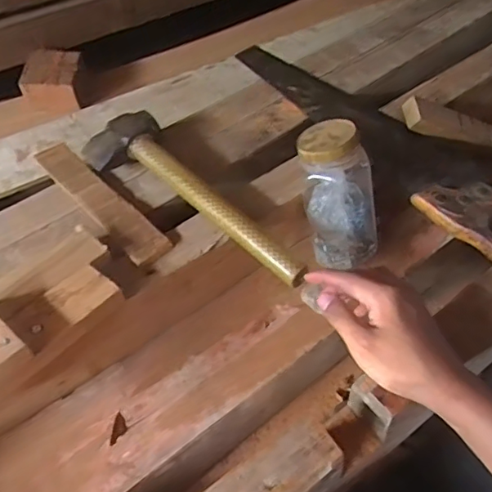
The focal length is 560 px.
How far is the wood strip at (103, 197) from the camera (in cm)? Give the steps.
Edges: (42, 150), (158, 258)
Real span across the line of sight ≈ 17.3 cm
Apparent span = sqrt((158 - 42)^2 + (258 - 150)^2) = 158 px
Distance = focal length * real span / apparent span = 560 * 17.3 / 158 = 61.3 cm
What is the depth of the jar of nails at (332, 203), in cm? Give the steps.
Edges: (328, 119), (349, 269)
Real span across the line of sight ≈ 16.6 cm
Apparent span = sqrt((349 - 328)^2 + (269 - 119)^2) = 151 px
Distance = focal length * real span / apparent span = 560 * 16.6 / 151 = 61.6 cm
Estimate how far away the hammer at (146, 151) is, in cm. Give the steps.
Edges: (88, 139), (307, 269)
Real span across the line of sight ≈ 27.1 cm
Apparent span = sqrt((307 - 88)^2 + (269 - 139)^2) = 255 px
Distance = focal length * real span / apparent span = 560 * 27.1 / 255 = 59.5 cm
